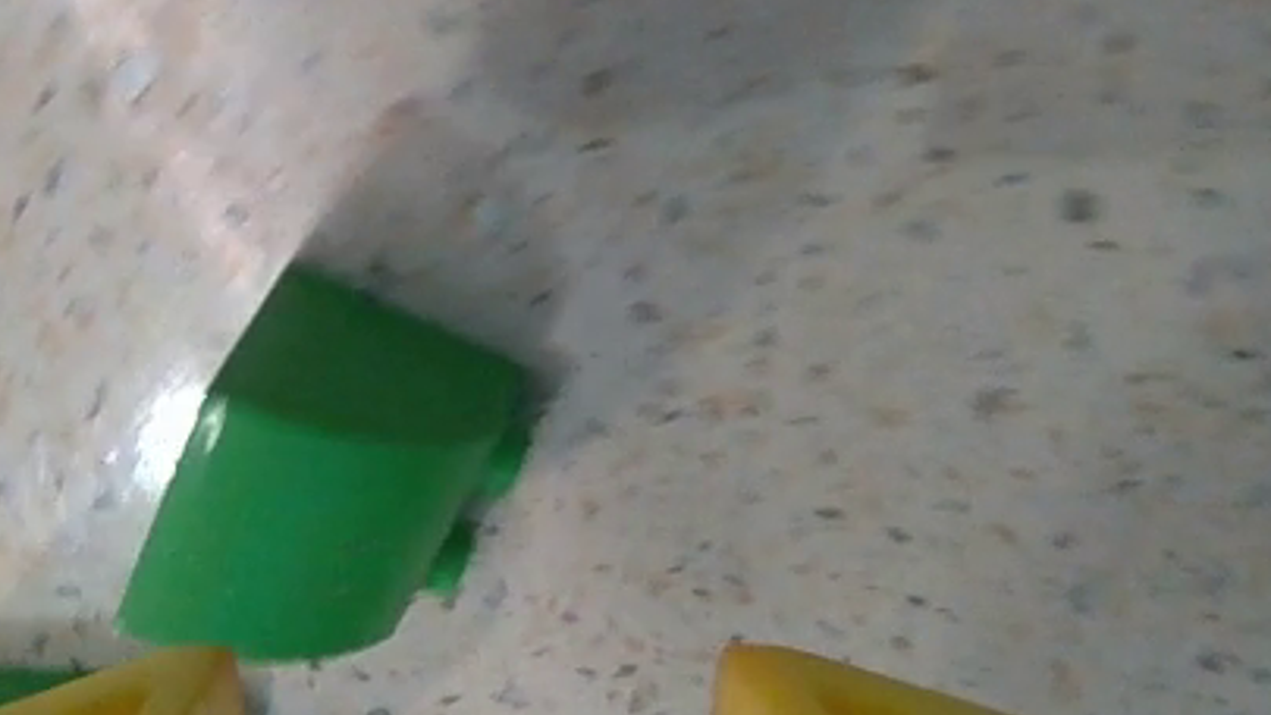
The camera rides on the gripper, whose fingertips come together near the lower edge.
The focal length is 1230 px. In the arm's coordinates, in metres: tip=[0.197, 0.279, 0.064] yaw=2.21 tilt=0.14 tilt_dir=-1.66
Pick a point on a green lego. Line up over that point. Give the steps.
Green lego: pixel (327, 509)
Where the gripper would land: (514, 424)
Error right in the picture ≈ -0.018 m
Error up in the picture ≈ -0.002 m
Picture right, in the arm's axes = (cos(yaw), sin(yaw)) = (cos(2.21), sin(2.21)) = (-0.597, 0.803)
Picture up, in the arm's axes = (-sin(yaw), cos(yaw)) = (-0.803, -0.597)
Move = error right × picture right + error up × picture up = -0.018 × (-0.597, 0.803) + (-0.002) × (-0.803, -0.597) = (0.012, -0.013) m
Target = tip + move = (0.197, 0.279) + (0.012, -0.013) = (0.209, 0.266) m
Distance to move = √(0.012² + (-0.013)²) = 0.018 m
Lined up before moving (within 0.02 m)? 0.018 < 0.02, so yes
